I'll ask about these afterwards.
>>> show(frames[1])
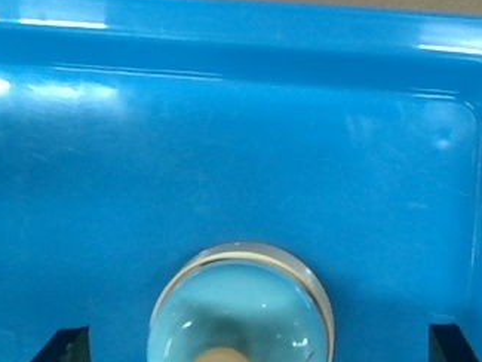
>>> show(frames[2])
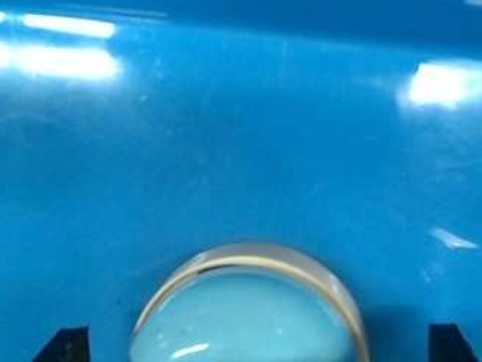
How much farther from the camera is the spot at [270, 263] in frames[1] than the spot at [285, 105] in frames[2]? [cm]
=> 4.2 centimetres
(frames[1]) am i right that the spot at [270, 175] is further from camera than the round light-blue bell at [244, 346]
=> yes
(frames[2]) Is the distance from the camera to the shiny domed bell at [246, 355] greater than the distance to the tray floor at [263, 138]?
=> no
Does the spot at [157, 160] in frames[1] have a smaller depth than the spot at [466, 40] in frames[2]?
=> no
